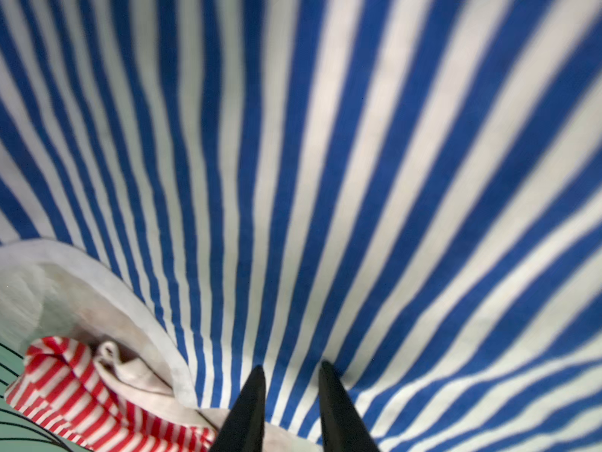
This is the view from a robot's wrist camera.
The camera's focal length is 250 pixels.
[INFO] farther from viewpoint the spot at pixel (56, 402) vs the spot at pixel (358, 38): spot at pixel (56, 402)
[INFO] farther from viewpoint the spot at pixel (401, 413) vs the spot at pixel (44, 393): spot at pixel (44, 393)
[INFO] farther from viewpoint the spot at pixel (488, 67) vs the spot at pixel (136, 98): spot at pixel (136, 98)
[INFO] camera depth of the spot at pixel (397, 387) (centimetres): 8.7
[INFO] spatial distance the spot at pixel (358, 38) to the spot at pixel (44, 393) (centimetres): 20.0
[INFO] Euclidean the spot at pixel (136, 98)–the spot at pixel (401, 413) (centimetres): 12.6
